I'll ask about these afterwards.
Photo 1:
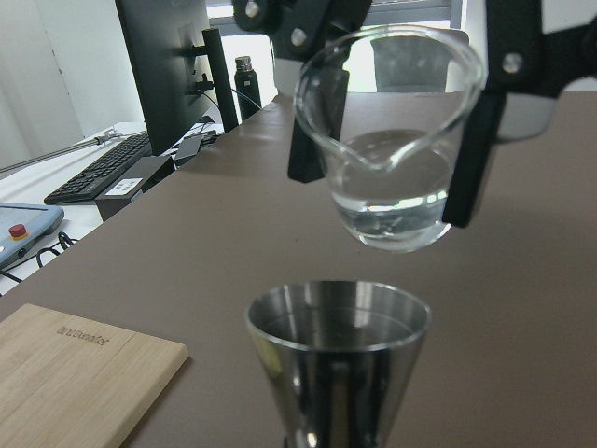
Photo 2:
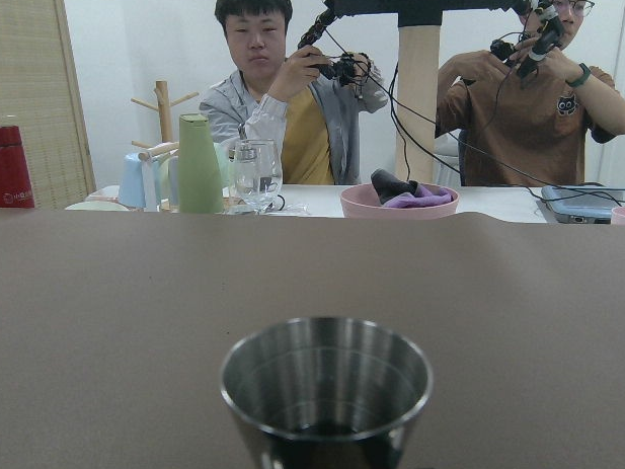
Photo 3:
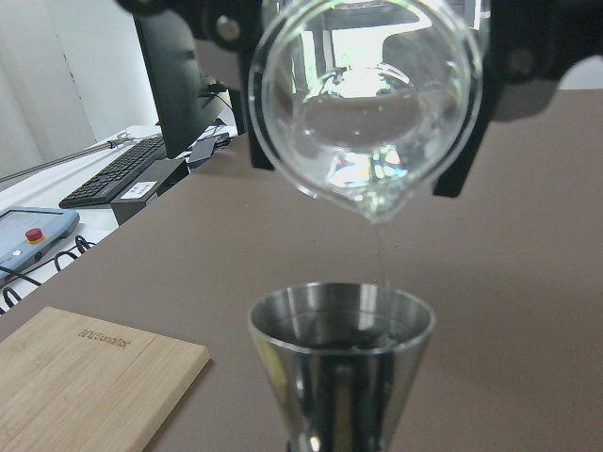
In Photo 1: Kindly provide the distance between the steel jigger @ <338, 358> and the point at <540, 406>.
Estimated: 13.4 inches.
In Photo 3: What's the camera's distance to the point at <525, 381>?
Estimated at 15.2 inches.
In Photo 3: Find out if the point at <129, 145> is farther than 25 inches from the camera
yes
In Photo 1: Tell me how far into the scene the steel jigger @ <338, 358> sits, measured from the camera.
Looks like 4.2 inches.
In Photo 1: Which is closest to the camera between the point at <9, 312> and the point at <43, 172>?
Pretty sure it's the point at <9, 312>.
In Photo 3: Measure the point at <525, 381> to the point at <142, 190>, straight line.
I'd say 32.1 inches.
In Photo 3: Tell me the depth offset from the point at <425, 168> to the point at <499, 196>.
Roughly 22.2 inches.
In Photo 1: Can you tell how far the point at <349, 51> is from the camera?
Around 5.2 inches.
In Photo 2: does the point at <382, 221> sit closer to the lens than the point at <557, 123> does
yes
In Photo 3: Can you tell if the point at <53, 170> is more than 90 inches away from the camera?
no
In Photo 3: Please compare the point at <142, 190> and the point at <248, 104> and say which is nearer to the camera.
The closer one is the point at <248, 104>.
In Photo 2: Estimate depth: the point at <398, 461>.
It's 4.1 inches away.
